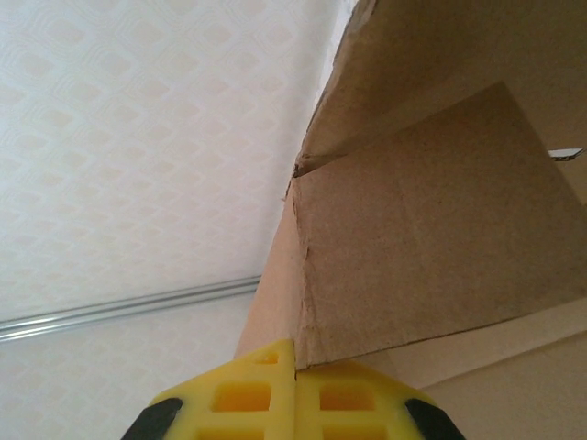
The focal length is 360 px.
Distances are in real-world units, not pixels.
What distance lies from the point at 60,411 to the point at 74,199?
452 millimetres

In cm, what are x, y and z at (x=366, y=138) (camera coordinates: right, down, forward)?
(1.9, -2.2, 9.2)

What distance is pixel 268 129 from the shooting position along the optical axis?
0.517 meters

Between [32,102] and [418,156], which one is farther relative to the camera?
[32,102]

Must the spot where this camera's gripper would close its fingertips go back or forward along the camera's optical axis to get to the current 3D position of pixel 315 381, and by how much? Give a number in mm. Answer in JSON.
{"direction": "back", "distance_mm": 23}

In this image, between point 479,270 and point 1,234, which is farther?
point 1,234

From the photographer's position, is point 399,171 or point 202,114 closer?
point 399,171

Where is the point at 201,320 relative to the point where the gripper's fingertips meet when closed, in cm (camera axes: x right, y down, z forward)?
(-21.7, 19.4, 75.7)

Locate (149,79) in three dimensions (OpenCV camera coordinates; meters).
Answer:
(-0.159, -0.160, 0.399)

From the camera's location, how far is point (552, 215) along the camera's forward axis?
0.072 meters

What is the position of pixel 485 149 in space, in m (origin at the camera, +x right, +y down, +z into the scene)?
(0.044, -0.017, 0.082)

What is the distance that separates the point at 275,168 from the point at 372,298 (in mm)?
529

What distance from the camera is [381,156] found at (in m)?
0.090

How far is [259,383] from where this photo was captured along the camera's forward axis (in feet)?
0.231

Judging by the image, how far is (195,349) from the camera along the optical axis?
0.808 m

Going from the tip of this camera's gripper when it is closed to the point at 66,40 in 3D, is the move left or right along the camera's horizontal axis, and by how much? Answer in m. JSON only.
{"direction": "left", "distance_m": 0.217}

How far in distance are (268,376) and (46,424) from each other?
2.706 ft

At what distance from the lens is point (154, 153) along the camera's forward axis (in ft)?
1.596

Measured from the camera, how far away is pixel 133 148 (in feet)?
1.537

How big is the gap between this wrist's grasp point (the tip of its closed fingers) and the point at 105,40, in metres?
0.384

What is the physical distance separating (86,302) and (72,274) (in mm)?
134

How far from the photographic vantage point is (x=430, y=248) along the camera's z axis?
0.078 m

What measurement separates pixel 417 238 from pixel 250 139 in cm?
46.9

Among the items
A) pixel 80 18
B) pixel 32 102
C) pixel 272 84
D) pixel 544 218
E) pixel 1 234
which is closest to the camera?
pixel 544 218

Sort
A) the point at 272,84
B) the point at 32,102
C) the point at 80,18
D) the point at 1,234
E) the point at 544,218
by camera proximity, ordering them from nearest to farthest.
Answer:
the point at 544,218 → the point at 80,18 → the point at 32,102 → the point at 272,84 → the point at 1,234

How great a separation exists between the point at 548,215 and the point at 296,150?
51.4 centimetres

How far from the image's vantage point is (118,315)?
800 mm
